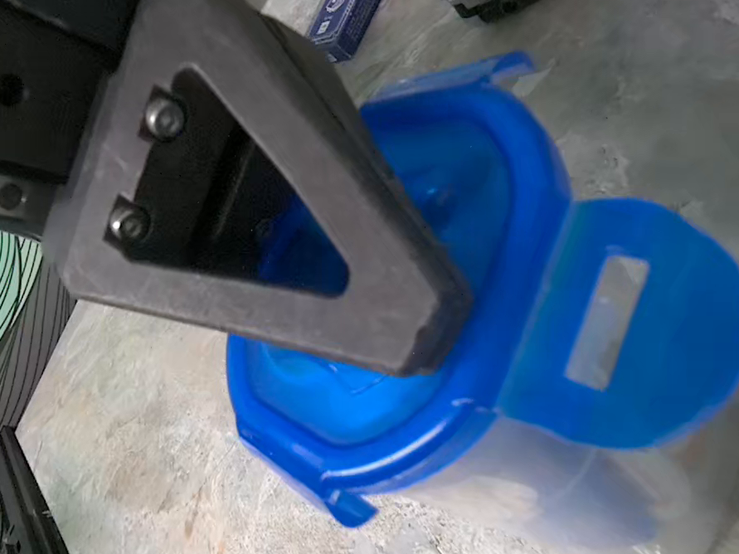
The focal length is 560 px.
Is the point at (158, 306) at a shallower depth than the point at (333, 527)?
(A) Yes
(B) No
(A) Yes
what's the real distance the point at (330, 171) to the point at (158, 306)
(A) 15 mm
(B) 41 mm
(C) 25 mm
(B) 41 mm
which is nearer, the point at (459, 295) or the point at (228, 518)
(A) the point at (459, 295)
(B) the point at (228, 518)
(A) the point at (459, 295)
Depth estimate for the point at (330, 171), please.
(A) 284 mm
(B) 161 mm
(C) 91 mm
(C) 91 mm
What's the camera's distance to the point at (527, 255)?
(A) 97 mm
(B) 978 mm
(C) 452 mm
(D) 209 mm
(A) 97 mm
Depth reading at the point at (46, 430)?
(A) 556 mm
(B) 285 mm
(A) 556 mm
What is the direct line distance between the point at (46, 430) and the point at (333, 527)?
(A) 104 mm
(B) 443 mm
(C) 214 mm
(B) 443 mm
How far would I have to move to get from the point at (527, 255) to the point at (228, 518) in a straight line?
(A) 285 mm
(B) 496 mm
(A) 285 mm
